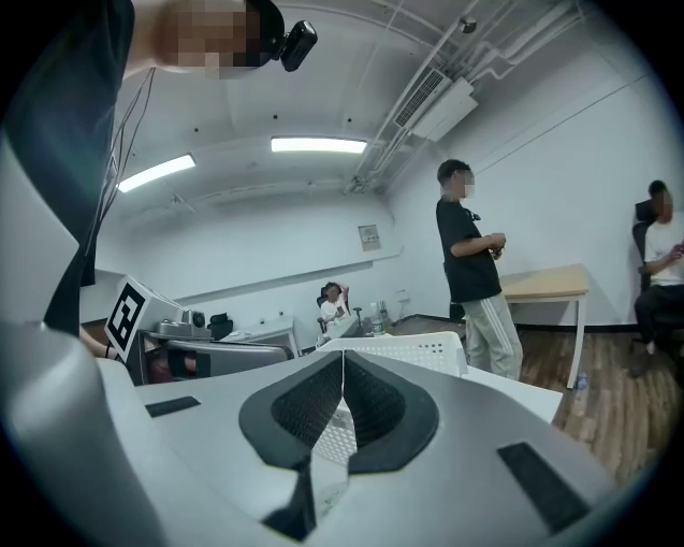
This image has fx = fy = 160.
### Estimate the distance from the camera to the spot at 478,161. In feet, please. Use a full sentence.
The estimated depth of the spot at 478,161 from the camera is 5.0 feet.

### distance from camera to the spot at 428,205? In feet, please. Use a full sentence.
The spot at 428,205 lies at roughly 8.2 feet from the camera.

### I need the depth offset of the spot at 351,160 relative to the spot at 405,140, please. In feet, please. Use a full sentence.
The additional distance from the camera to the spot at 351,160, beyond the spot at 405,140, is 1.9 feet.

### Which one is closer to the lens, the spot at 447,148 or the spot at 231,232, in this image? Use a full sentence.
Depth-wise, of the spot at 447,148 and the spot at 231,232, the nearer is the spot at 447,148.

### What's the range from the camera to the spot at 361,239? In feet, please. Use a full sentence.
Relative to the camera, the spot at 361,239 sits at a depth of 10.7 feet.

### Judging from the image, how far is the spot at 428,205 from the spot at 361,239? In feet, please. Use a full sentence.
The spot at 428,205 and the spot at 361,239 sit about 4.7 feet from each other.

